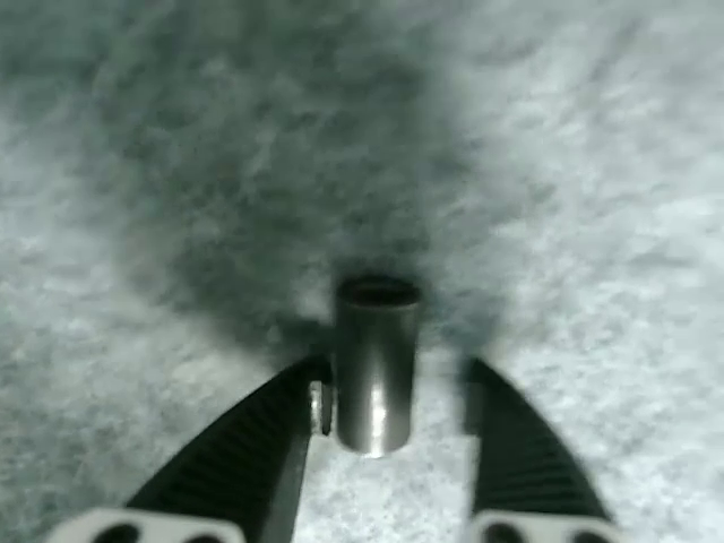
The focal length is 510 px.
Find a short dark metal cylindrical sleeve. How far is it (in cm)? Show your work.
Pixel: (376, 362)
Endpoints: (366, 454), (380, 275)
Size in the image = √((380 − 366)² + (454 − 275)²) = 180 px
True size ≈ 3.9 cm
Distance = focal length × true size / size in the image = 510 × 3.9 / 180 = 11.1 cm
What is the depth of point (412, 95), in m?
0.098
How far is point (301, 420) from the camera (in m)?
0.102
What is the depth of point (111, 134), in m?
0.098
